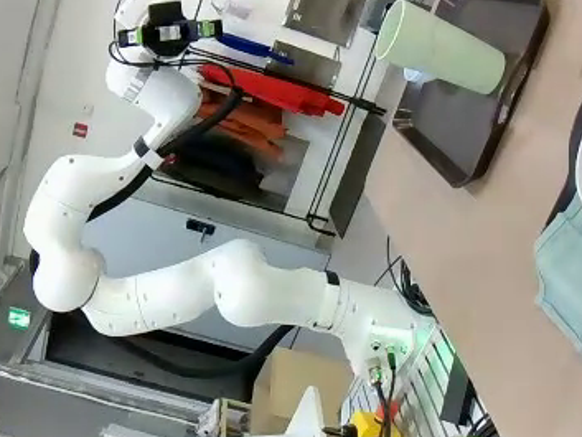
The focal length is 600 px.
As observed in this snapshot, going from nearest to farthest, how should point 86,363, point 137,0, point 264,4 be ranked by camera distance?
point 137,0 → point 86,363 → point 264,4

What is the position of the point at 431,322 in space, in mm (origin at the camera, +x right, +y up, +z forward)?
(252, -182, 1042)

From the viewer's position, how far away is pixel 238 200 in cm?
469.2

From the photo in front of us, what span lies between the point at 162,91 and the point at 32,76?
3.487 metres

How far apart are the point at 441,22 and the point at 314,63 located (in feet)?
12.909

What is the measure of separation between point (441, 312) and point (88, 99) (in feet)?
13.628

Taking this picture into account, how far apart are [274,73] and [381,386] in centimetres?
380.9

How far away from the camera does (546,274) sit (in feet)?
1.712

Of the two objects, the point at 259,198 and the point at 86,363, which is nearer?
the point at 86,363

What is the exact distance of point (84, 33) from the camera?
4198 millimetres

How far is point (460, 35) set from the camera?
736mm

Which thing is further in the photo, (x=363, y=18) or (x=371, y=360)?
(x=363, y=18)

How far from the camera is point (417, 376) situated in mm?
1043

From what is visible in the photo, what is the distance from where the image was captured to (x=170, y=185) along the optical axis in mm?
4590

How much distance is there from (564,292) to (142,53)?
0.748m

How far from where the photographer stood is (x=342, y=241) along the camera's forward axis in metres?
4.496

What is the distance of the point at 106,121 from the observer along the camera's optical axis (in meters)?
4.446

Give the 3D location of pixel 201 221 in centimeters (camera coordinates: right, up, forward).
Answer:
(-67.3, -2.0, 451.2)

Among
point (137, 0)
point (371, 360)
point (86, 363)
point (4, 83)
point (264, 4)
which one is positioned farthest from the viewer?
point (264, 4)

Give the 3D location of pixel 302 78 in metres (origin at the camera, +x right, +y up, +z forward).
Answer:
(0.093, 1.094, 4.591)

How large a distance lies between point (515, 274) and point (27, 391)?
11.462 ft

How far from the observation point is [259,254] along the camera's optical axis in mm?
1080
